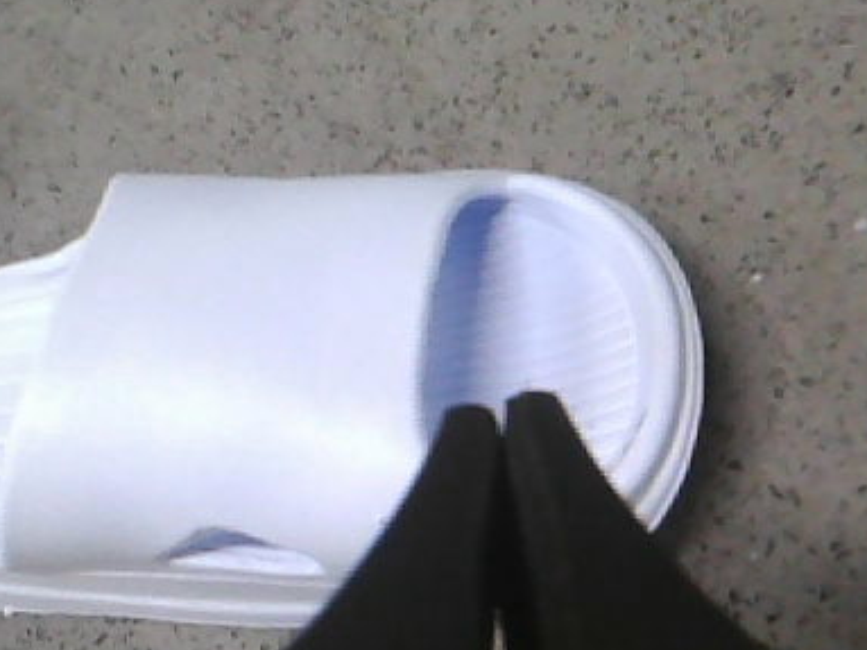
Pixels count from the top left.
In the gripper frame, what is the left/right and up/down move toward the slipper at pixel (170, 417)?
61 millimetres left, 42 millimetres down
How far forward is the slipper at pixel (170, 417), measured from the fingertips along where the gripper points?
80 millimetres
